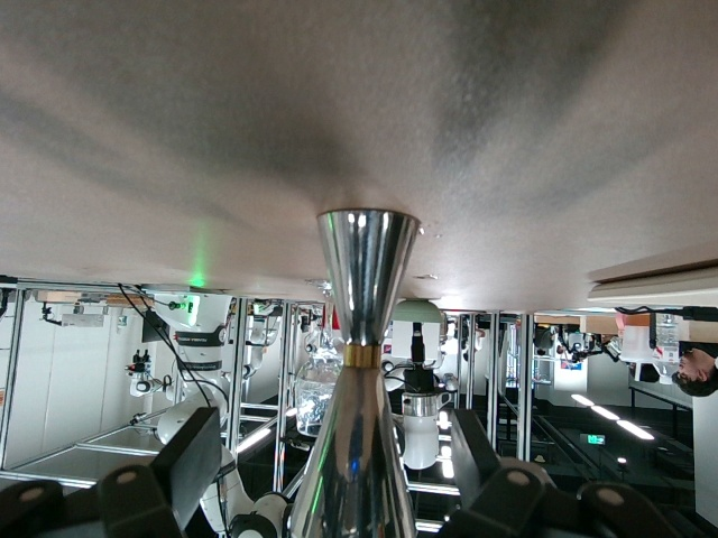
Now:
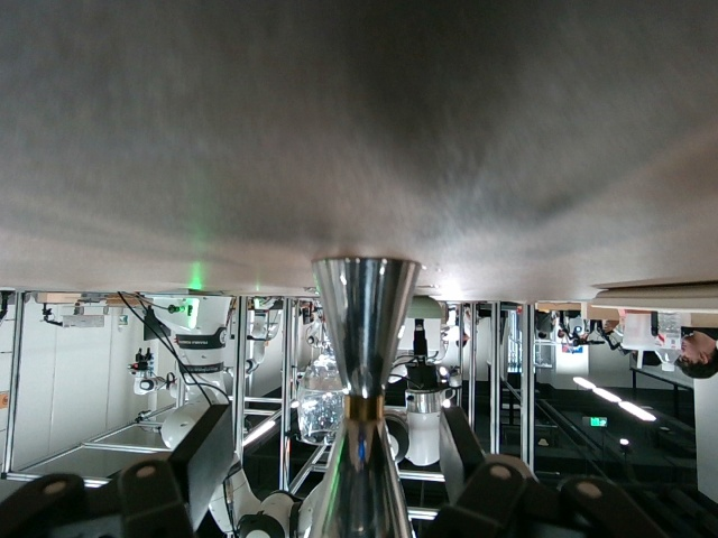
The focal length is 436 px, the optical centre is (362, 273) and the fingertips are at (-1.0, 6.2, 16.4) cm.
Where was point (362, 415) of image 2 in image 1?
[361, 364]
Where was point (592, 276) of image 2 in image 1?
[589, 256]
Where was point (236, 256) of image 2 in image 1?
[241, 208]
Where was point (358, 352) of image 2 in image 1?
[358, 302]
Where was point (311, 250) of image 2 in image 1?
[316, 198]
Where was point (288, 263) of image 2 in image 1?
[294, 223]
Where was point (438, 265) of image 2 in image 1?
[436, 225]
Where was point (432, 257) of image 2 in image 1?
[431, 210]
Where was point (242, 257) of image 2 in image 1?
[248, 210]
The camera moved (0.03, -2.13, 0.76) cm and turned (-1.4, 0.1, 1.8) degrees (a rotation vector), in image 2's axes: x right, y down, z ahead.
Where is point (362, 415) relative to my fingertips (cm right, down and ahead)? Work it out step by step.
Same point in image 1: (361, 364)
Lens distortion: small
Without the rotation = (361, 364) rotated by (1.4, -0.1, -1.8) degrees = (363, 353)
Parallax in y = 353 - 415 = -62 px
Pixels from centre = 353 - 273 = 80 px
Depth = (focal length * move down - pixels from centre * move ahead) / parallax = (436 * (-2.13) - 80 * 0.76) / (-62) = (-928.68 - 60.8) / (-62) = -989.48 / (-62) = 16.0 cm
Right of the camera = (x - centre x) * depth / focal length = (362 - 362) * 16.0 / 436 = 0.0 cm
Down from the camera = (y - centre y) * depth / focal length = (415 - 273) * 16.0 / 436 = 5.2 cm
From the fingertips = (right, down, depth) - fingertips = (0.0, 5.2, 16.0) - (-1.0, 6.2, 16.4) = (1.0, -1.0, -0.4) cm
Would closing now pinch that exact spot? maybe
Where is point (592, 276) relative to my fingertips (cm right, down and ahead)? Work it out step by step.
Same point in image 1: (589, 256)
Lens distortion: small
Without the rotation = (589, 256) rotated by (1.4, -0.1, -1.8) degrees = (588, 238)
Parallax in y = 238 - 276 = -38 px
Pixels from centre = 238 - 273 = -35 px
Depth = (focal length * move down - pixels from centre * move ahead) / parallax = (436 * (-2.13) - (-35) * 0.76) / (-38) = (-928.68 - (-26.6)) / (-38) = -902.08 / (-38) = 23.7 cm
Right of the camera = (x - centre x) * depth / focal length = (592 - 362) * 23.7 / 436 = 12.5 cm
Down from the camera = (y - centre y) * depth / focal length = (276 - 273) * 23.7 / 436 = 0.2 cm
From the fingertips = (right, down, depth) - fingertips = (12.5, 0.2, 23.7) - (-1.0, 6.2, 16.4) = (13.5, -6.0, 7.3) cm
Would closing now pinch that exact spot? no
